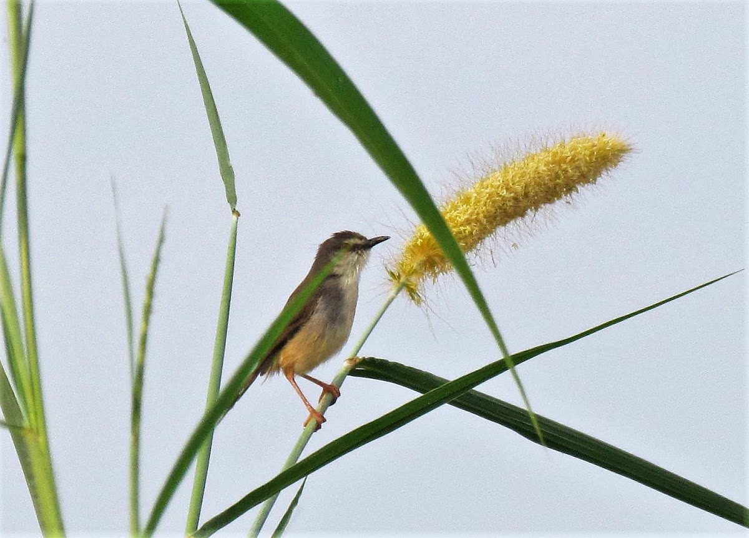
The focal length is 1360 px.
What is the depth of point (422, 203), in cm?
32.6
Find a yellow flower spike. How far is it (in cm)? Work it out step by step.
Location: (506, 202)
Endpoints: (389, 274), (614, 137)
Size in the image = sqrt((614 - 389)^2 + (274 - 137)^2) = 263 px
Real size ≈ 10.0 cm
Depth = focal length * real size / size in the image = 1360 * 10.0 / 263 = 51.7 cm
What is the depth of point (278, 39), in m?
0.325
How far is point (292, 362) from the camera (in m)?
0.767
